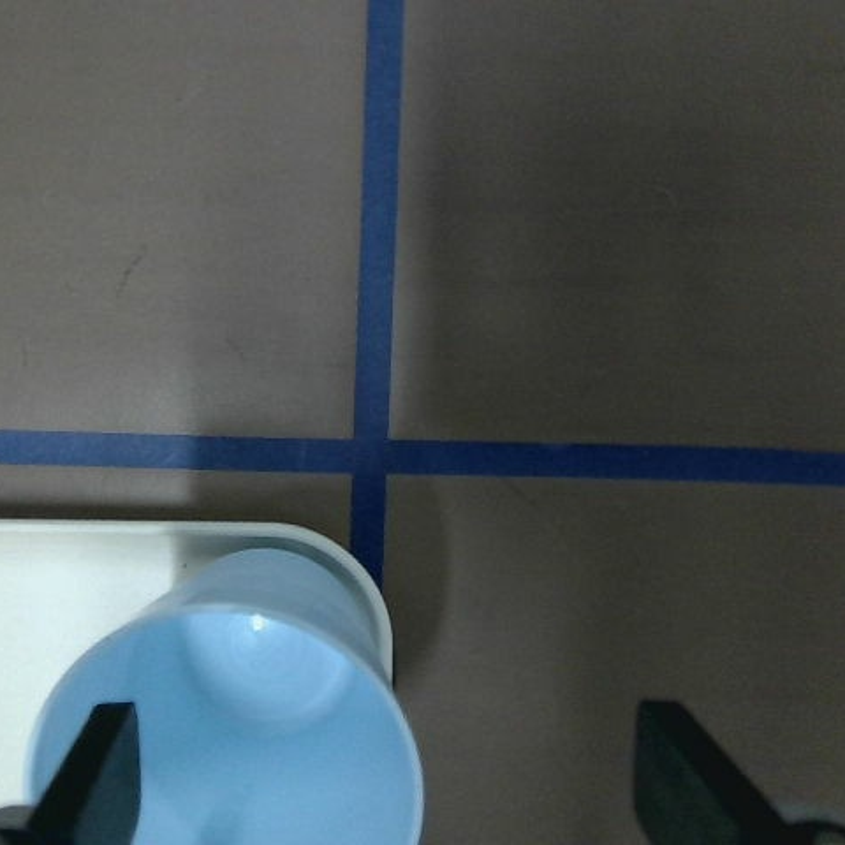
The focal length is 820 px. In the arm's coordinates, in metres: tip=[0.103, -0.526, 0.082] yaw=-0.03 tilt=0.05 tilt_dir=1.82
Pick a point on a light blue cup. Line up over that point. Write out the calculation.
Light blue cup: at (238, 740)
Going straight down, the gripper lands at: (386, 651)
Gap right in the image ≈ -0.041 m
Gap up in the image ≈ -0.036 m
Image right, in the arm's axes = (cos(yaw), sin(yaw)) = (cos(-0.03), sin(-0.03)) = (1.000, -0.030)
Image up, in the arm's axes = (-sin(yaw), cos(yaw)) = (0.030, 1.000)
Move = gap right × image right + gap up × image up = -0.041 × (1.000, -0.030) + (-0.036) × (0.030, 1.000) = (-0.042, -0.035) m
Target = tip + move = (0.103, -0.526) + (-0.042, -0.035) = (0.061, -0.561) m
Distance to move = √((-0.042)² + (-0.035)²) = 0.055 m
Already lined up (within 0.02 m)? 0.055 ≥ 0.02, so no
